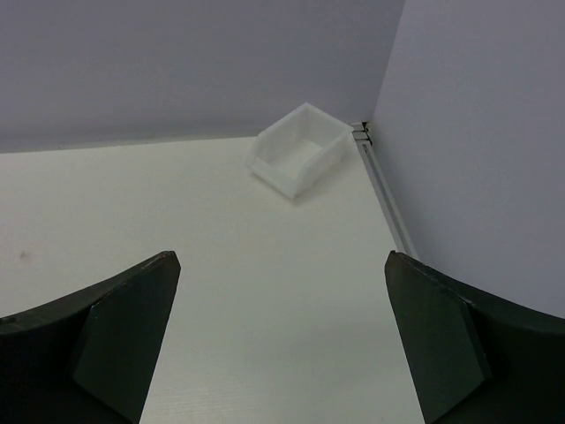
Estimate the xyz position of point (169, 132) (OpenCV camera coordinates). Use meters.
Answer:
(-0.243, -0.171, 0.764)

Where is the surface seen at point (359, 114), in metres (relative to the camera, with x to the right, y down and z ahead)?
(0.183, -0.219, 0.789)

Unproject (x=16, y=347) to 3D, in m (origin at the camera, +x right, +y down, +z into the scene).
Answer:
(-0.047, 0.024, 0.061)

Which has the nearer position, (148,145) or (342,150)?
(342,150)

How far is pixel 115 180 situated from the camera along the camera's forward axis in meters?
0.668

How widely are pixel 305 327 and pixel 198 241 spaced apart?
0.743 feet

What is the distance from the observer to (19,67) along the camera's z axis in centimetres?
61.4

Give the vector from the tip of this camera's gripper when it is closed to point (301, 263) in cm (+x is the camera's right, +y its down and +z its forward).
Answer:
(3.6, 6.5, 41.8)

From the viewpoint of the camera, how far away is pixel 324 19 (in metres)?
0.610

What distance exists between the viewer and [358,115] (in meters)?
0.791

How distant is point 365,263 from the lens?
571 millimetres

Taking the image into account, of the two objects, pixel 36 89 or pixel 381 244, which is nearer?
pixel 381 244

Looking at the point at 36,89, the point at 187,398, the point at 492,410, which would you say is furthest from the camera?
the point at 36,89

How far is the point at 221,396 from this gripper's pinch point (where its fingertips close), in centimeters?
37.4

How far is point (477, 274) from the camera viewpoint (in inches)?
18.94

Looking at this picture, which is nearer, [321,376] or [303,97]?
[321,376]

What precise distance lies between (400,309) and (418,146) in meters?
0.534

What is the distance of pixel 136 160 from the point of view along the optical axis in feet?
2.306

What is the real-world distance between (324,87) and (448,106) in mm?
283

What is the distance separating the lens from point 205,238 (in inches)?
23.29

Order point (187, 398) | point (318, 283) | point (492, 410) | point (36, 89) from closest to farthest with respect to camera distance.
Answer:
1. point (492, 410)
2. point (187, 398)
3. point (318, 283)
4. point (36, 89)

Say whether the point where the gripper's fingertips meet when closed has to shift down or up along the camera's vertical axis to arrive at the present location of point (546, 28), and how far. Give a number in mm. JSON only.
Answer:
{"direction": "up", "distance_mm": 202}

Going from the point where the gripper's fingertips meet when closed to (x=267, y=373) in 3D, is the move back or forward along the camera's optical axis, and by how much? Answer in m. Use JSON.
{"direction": "forward", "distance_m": 0.314}

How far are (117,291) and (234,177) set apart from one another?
593 mm

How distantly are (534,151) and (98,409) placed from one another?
441 mm

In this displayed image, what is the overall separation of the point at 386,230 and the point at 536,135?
28.7 cm

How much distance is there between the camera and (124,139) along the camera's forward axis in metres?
0.746
